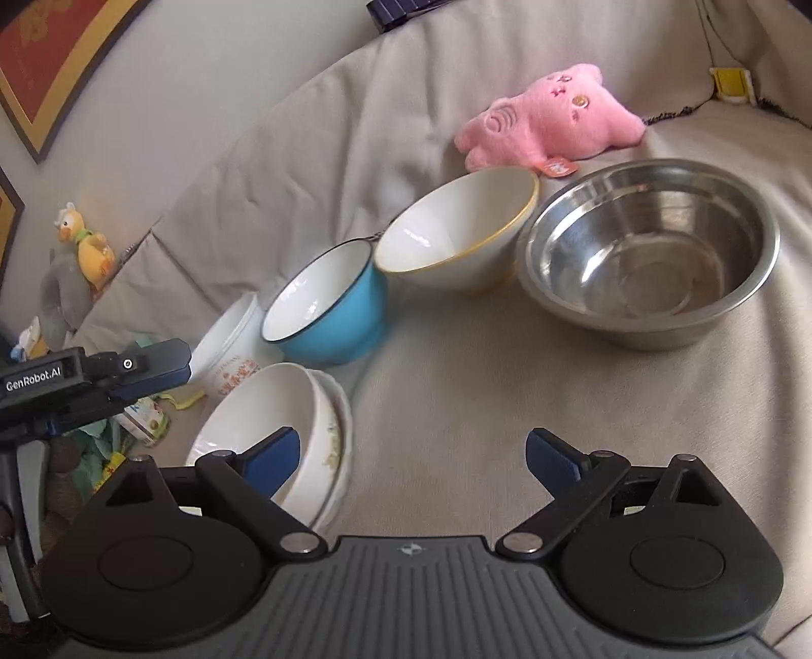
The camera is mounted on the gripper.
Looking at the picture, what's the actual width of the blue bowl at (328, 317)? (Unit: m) 0.109 meters.
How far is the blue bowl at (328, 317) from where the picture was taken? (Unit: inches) 11.3 inches.
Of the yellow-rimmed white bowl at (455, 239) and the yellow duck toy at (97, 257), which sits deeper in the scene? The yellow duck toy.
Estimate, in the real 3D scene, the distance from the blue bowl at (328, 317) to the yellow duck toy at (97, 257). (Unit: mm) 925 millimeters.
